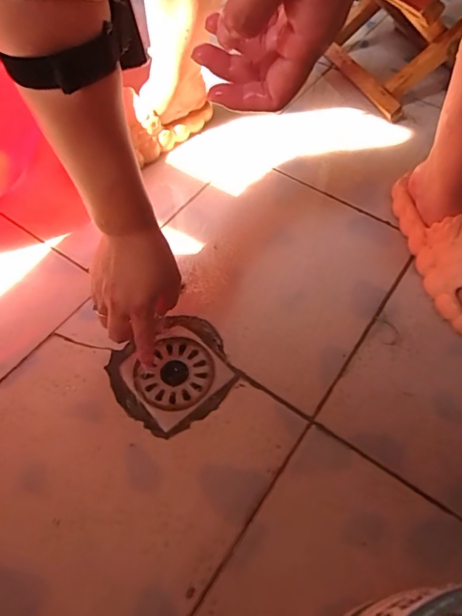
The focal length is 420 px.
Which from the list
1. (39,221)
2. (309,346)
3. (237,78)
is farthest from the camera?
(39,221)

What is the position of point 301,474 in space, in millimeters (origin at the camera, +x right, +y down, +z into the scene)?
(69, 163, 414)

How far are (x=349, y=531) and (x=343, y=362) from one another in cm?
17.1

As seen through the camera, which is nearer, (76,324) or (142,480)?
(142,480)

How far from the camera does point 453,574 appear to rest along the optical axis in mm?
362

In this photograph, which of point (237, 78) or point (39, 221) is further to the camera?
point (39, 221)

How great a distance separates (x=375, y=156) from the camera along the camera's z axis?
665mm

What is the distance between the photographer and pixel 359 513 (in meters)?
0.394

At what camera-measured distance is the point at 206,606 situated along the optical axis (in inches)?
14.25

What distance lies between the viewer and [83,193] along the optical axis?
35.4 centimetres

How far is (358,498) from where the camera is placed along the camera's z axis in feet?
1.319

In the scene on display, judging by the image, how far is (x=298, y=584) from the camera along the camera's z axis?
0.365 meters

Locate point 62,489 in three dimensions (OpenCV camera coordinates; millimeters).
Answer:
(-161, 173, 406)

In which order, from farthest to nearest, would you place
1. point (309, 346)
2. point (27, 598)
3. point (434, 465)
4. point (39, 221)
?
point (39, 221) > point (309, 346) > point (434, 465) > point (27, 598)

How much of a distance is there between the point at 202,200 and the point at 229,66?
352 millimetres

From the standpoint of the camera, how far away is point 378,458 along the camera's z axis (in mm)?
426

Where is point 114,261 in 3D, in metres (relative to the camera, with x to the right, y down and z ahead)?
(-0.109, -0.044, 0.397)

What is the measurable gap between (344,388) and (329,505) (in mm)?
120

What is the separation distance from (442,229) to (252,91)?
348 millimetres

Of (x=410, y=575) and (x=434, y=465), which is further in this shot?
(x=434, y=465)

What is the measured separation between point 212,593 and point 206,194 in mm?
479

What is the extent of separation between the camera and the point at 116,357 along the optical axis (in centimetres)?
48.1

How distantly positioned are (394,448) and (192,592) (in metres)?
0.235
